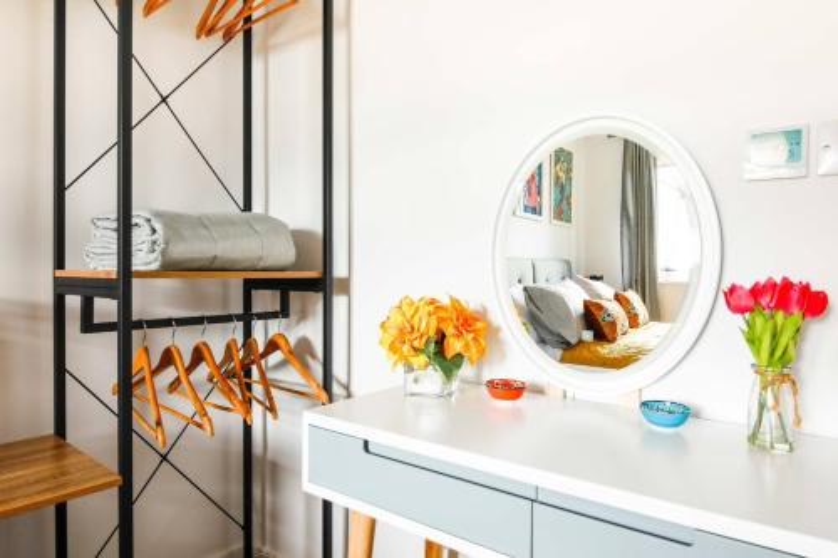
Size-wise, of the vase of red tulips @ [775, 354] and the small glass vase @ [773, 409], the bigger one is the vase of red tulips.
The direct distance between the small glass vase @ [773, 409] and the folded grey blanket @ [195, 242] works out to 4 feet.
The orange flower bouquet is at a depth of 5 feet.
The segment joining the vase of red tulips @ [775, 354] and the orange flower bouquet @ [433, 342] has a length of 2 feet.
